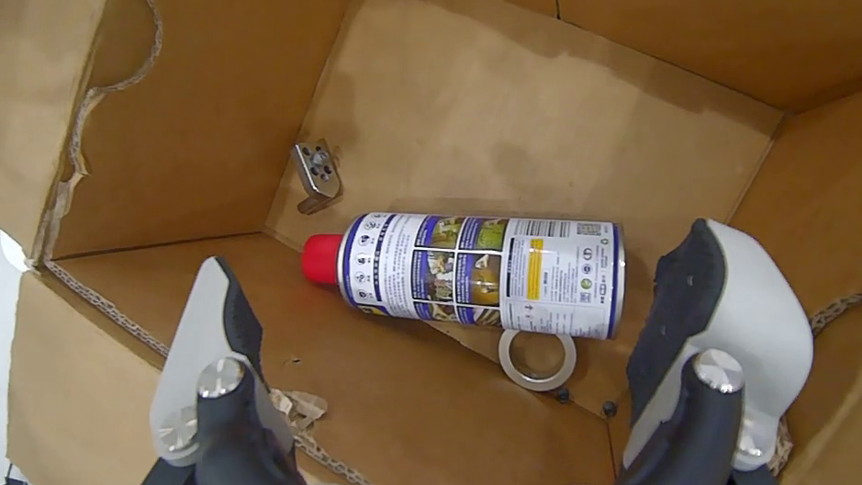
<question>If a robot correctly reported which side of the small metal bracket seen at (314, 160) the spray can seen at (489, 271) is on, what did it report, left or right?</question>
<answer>right</answer>
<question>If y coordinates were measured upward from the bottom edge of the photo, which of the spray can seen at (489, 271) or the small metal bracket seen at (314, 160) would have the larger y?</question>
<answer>the small metal bracket</answer>
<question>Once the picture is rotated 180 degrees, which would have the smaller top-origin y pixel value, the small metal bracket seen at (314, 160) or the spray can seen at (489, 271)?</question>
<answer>the spray can</answer>
